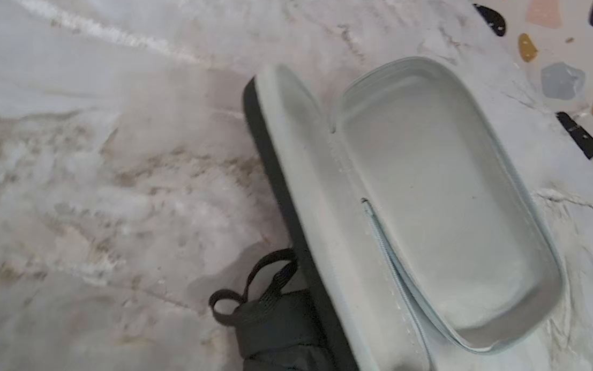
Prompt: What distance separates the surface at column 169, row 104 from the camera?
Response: Close to 22.5 cm.

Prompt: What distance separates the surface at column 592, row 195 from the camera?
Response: Close to 33.3 cm.

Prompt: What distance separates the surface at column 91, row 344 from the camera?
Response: Close to 15.3 cm.

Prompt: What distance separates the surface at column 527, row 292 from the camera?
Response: Close to 21.6 cm.

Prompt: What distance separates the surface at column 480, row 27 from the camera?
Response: Close to 38.2 cm.

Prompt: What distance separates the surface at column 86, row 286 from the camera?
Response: Close to 16.4 cm.

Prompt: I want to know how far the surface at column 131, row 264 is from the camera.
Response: 17.6 cm.

